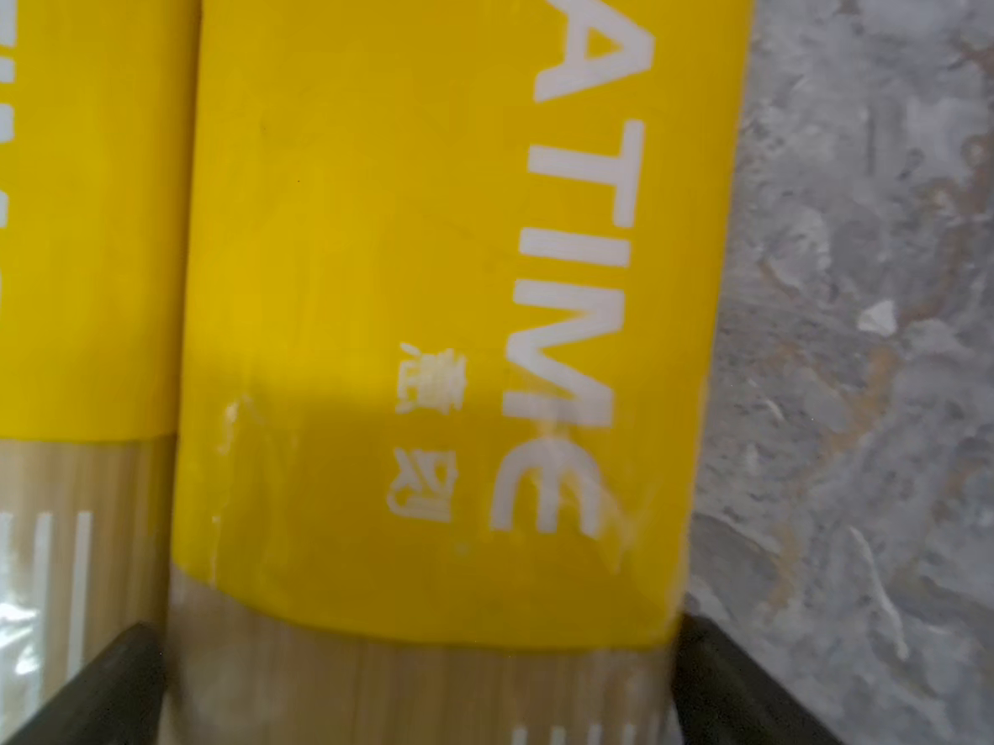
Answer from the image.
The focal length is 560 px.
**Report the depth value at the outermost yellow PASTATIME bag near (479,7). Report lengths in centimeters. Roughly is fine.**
8 cm

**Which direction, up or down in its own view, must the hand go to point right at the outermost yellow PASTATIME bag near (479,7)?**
up

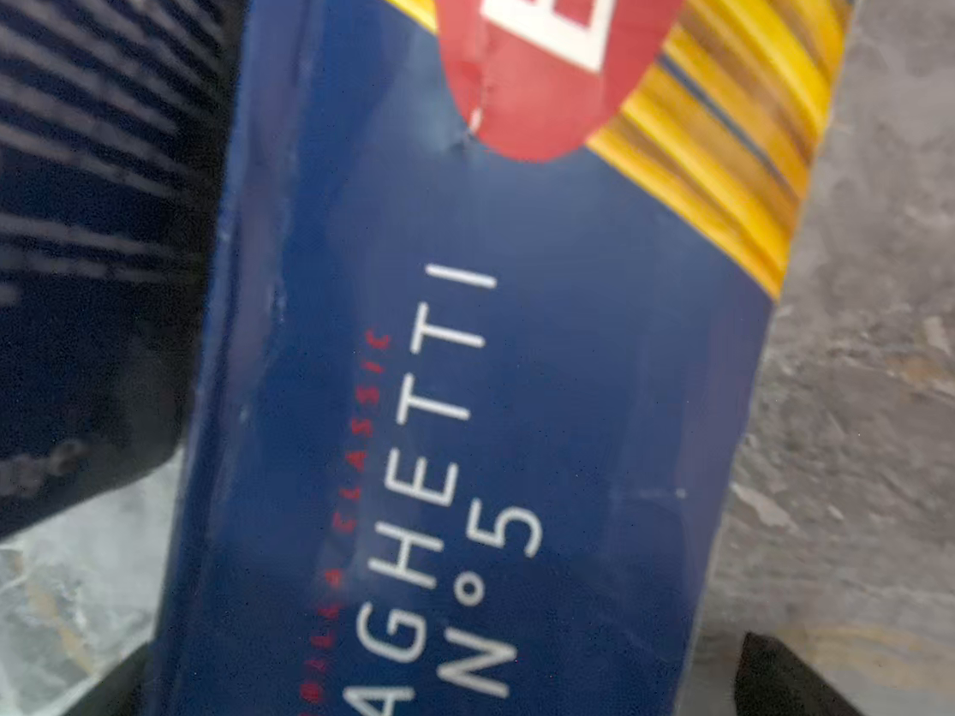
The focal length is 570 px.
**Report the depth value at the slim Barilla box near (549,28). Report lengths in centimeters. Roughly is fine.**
6 cm

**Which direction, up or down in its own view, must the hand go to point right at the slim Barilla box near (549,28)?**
up

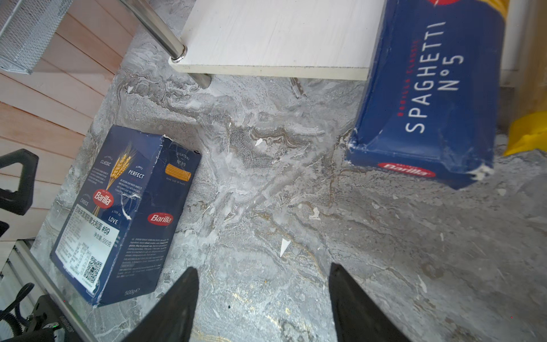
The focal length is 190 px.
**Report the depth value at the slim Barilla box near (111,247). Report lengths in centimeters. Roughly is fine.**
22 cm

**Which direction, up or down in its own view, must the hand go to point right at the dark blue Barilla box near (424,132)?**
up

